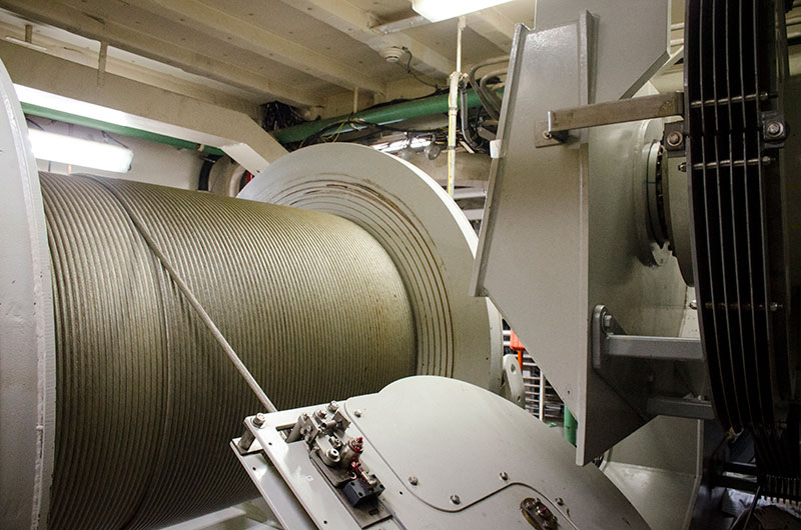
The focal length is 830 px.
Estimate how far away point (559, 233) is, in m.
2.334
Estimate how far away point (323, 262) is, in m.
3.119
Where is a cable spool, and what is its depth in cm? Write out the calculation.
Position in the image: (169, 357)
Edge pixels: (58, 429), (367, 234)
Apparent size = √((367 − 58)² + (429 − 234)²) = 365 px
Actual size ≈ 118.2 cm
Depth = focal length × actual size / apparent size = 830 × 118.2 / 365 = 268.8 cm
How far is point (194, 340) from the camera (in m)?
2.616
